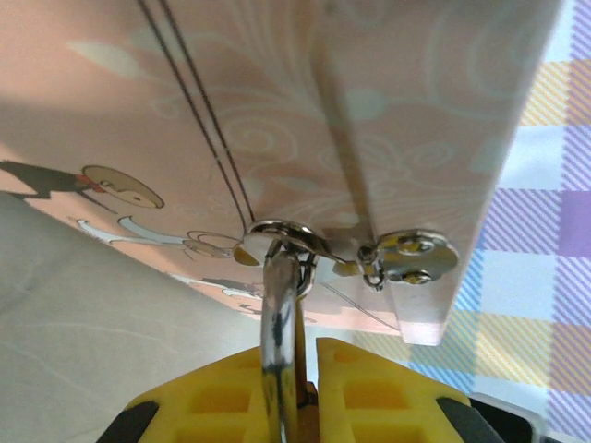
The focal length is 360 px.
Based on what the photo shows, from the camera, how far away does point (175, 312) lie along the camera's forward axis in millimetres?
139

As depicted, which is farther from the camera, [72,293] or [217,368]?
[72,293]

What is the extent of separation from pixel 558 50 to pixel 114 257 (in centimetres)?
62.0

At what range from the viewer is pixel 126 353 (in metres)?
0.116

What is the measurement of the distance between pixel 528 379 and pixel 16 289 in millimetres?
591

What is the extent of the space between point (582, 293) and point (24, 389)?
589 mm

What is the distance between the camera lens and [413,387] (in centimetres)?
6.7

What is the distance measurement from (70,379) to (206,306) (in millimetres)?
65

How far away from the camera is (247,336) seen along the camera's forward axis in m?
0.198

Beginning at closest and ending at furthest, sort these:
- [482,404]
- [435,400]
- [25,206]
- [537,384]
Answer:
[435,400]
[25,206]
[482,404]
[537,384]

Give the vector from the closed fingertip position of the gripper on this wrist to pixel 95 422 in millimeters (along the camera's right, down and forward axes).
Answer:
(-59, 24, 14)

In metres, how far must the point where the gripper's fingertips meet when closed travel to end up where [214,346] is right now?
0.085

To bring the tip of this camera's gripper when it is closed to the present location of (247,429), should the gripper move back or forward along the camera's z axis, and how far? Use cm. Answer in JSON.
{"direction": "back", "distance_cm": 3.8}

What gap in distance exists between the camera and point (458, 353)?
51.6 centimetres

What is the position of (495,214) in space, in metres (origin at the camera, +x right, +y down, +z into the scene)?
(0.290, -0.012, 0.509)

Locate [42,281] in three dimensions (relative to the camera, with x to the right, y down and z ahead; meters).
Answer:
(-0.061, 0.014, 0.089)

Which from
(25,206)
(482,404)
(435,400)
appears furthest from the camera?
(482,404)

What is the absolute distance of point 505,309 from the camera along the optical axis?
0.498 metres

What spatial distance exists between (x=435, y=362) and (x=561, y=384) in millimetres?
155

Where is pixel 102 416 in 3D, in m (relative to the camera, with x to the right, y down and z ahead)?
(-0.057, 0.059, 0.109)

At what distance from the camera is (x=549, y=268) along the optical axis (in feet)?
1.584

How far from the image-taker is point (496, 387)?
497 millimetres

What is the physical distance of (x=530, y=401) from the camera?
1.584ft

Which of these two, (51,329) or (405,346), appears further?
(405,346)

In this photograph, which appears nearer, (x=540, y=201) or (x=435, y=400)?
(x=435, y=400)

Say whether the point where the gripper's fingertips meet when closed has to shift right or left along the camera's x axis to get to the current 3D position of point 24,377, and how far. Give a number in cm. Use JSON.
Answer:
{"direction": "left", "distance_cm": 6.5}

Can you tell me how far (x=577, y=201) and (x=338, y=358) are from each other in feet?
1.795
